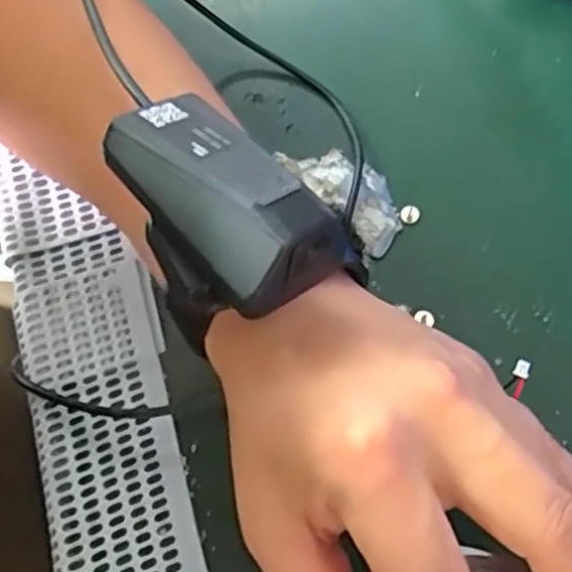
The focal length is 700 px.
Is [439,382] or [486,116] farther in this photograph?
[486,116]

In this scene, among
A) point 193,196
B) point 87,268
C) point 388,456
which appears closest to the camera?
point 388,456

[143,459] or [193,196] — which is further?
[143,459]

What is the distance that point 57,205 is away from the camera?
319 millimetres

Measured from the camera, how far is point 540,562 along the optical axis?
0.16 metres

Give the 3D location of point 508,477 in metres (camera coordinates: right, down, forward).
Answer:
(0.052, 0.045, 0.163)

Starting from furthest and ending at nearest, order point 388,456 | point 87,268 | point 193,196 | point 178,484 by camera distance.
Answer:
1. point 87,268
2. point 178,484
3. point 193,196
4. point 388,456

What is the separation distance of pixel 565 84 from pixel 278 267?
0.705 ft

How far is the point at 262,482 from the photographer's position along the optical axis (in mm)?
190

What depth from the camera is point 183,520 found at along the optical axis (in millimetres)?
274

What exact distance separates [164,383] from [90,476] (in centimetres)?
4.2

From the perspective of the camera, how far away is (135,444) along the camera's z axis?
284 mm

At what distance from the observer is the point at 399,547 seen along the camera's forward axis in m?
0.16

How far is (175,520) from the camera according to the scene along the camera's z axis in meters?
0.27

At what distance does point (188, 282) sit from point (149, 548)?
4.94 inches

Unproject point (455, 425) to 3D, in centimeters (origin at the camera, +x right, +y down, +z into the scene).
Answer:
(4.0, 3.3, 16.6)

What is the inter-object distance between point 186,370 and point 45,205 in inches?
3.83

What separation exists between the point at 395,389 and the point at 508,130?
192mm

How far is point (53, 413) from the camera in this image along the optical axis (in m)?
0.29

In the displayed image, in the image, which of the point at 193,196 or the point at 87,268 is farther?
the point at 87,268

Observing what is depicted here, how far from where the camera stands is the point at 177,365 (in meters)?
0.29

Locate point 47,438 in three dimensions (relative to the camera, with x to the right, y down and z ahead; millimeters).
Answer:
(-88, 56, 287)

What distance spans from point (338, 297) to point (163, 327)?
108 mm
